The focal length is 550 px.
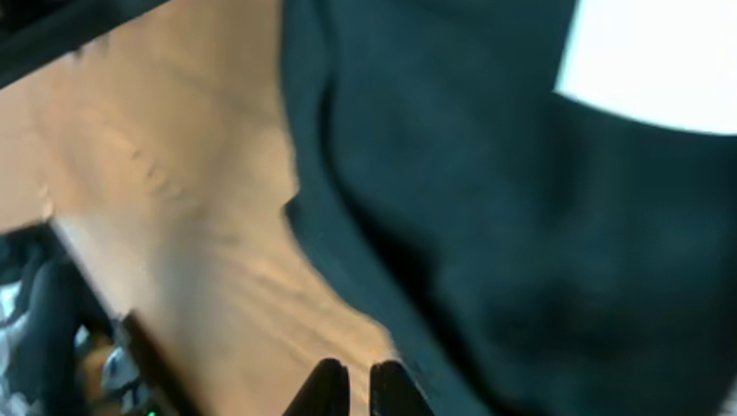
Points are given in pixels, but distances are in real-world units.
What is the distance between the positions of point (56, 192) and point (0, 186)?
185mm

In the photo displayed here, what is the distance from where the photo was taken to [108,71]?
1.569 feet

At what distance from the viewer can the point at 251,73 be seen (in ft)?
0.95

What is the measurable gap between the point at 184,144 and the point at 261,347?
0.493 feet

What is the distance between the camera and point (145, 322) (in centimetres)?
54.9

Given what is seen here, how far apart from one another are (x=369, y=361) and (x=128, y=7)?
0.19 meters

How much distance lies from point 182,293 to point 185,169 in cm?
11.7

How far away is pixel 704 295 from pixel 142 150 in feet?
1.38

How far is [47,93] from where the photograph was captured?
0.69 meters

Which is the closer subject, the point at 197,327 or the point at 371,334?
the point at 371,334

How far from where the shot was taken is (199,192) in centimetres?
37.6

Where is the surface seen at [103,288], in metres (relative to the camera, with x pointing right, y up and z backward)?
(-0.325, -0.099, -0.665)

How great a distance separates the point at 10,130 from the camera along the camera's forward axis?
33.50 inches

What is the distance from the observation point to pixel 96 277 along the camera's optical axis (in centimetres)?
67.6

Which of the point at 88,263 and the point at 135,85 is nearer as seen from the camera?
the point at 135,85

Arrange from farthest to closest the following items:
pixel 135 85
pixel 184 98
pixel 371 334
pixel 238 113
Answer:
pixel 135 85
pixel 184 98
pixel 238 113
pixel 371 334

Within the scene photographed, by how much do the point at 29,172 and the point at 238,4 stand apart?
78.6 centimetres

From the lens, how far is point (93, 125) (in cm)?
55.2

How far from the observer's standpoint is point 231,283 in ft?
1.20

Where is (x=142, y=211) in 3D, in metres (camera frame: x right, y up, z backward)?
(-0.203, -0.003, -0.485)

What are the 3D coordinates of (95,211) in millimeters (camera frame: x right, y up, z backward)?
(-313, -4, -617)

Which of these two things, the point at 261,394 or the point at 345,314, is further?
the point at 261,394

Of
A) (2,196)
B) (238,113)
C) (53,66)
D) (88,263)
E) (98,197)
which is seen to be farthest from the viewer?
(2,196)
